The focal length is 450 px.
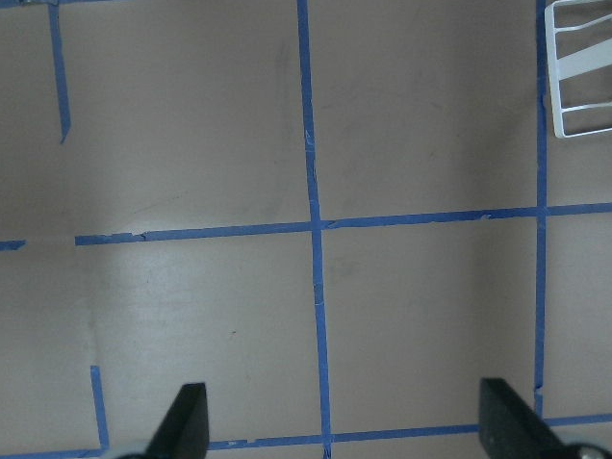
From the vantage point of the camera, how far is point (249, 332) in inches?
18.88

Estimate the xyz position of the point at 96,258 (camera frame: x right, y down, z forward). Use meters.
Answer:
(-0.218, 0.030, 0.466)

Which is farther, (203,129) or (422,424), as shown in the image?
(422,424)

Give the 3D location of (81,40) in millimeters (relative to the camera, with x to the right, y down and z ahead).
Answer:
(-220, -185, 438)

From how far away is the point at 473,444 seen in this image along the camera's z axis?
500mm

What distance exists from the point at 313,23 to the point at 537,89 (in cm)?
23.5

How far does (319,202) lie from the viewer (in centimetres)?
46.3

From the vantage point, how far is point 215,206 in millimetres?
461

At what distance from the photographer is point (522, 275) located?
47.6cm

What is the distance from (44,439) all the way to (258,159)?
38.9 centimetres

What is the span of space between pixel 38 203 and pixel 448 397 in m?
0.482

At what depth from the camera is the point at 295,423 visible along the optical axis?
1.620 feet

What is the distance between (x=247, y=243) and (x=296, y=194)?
72mm

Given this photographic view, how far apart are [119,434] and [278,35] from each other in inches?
17.98

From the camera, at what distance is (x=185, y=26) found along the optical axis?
438 millimetres

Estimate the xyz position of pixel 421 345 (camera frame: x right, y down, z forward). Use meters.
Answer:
(0.125, 0.126, 0.484)

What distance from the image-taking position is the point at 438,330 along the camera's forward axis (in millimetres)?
482

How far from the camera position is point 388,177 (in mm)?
460

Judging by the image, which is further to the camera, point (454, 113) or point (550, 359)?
point (550, 359)

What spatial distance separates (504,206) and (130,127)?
0.391 meters
